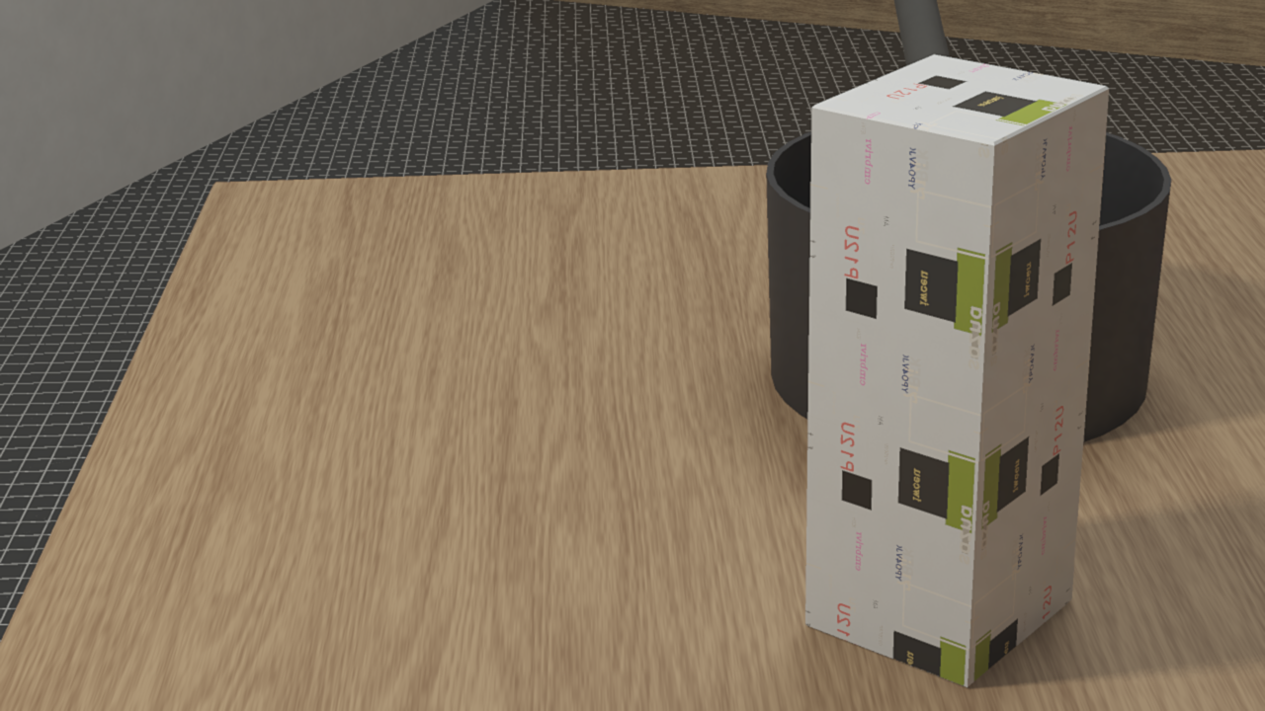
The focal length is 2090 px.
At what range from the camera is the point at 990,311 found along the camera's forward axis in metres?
0.64

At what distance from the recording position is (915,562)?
2.270 ft

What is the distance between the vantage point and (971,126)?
633mm

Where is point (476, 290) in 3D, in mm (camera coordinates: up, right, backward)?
(32, -77, -1029)

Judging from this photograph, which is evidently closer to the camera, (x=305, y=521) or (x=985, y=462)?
(x=985, y=462)

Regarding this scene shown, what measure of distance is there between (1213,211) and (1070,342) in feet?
1.48

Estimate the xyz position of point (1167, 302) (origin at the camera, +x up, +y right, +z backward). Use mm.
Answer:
(25, 255, -996)

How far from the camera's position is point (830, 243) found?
671 mm

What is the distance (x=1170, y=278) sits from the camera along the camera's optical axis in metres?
1.02

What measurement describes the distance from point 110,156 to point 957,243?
3.25m

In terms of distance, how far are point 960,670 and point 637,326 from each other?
330 millimetres

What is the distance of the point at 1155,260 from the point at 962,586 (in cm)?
23.7

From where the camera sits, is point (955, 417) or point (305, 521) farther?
point (305, 521)

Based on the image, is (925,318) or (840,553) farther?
(840,553)

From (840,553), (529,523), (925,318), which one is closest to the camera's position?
(925,318)

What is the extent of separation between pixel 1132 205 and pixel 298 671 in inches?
16.88

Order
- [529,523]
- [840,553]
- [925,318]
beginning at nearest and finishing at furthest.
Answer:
[925,318] < [840,553] < [529,523]

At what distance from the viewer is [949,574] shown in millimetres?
684

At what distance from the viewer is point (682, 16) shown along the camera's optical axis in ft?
15.62

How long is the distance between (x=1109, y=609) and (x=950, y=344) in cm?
14.6

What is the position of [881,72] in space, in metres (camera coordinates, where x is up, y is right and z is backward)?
(0.585, 0.513, -4.312)

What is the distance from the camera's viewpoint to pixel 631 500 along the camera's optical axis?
0.82 m

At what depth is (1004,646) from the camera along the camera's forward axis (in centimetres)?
71.1
